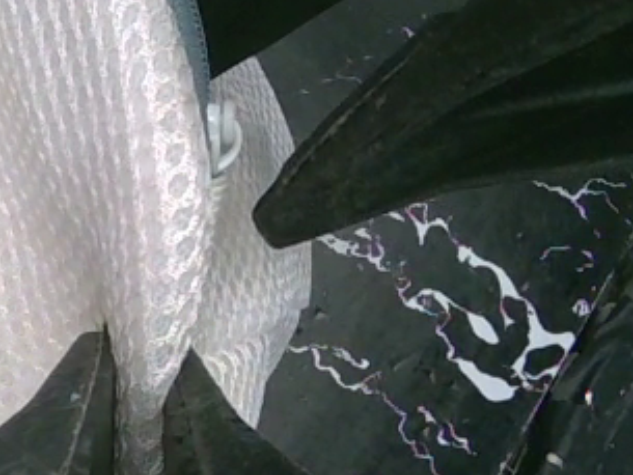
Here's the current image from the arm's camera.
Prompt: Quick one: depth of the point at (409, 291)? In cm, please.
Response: 31.6

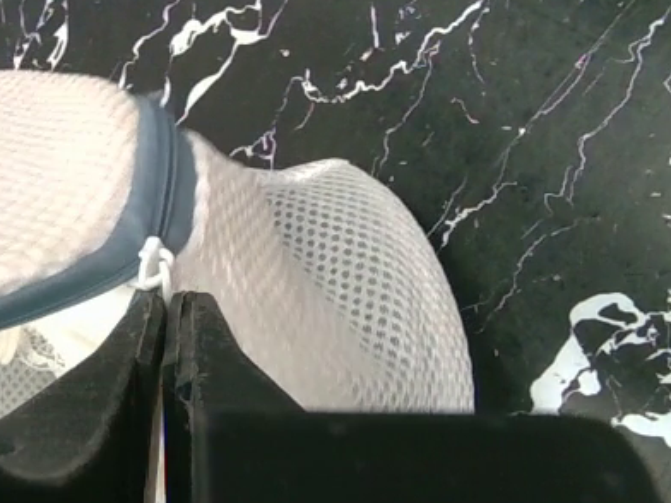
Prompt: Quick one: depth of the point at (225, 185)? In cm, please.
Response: 17.2

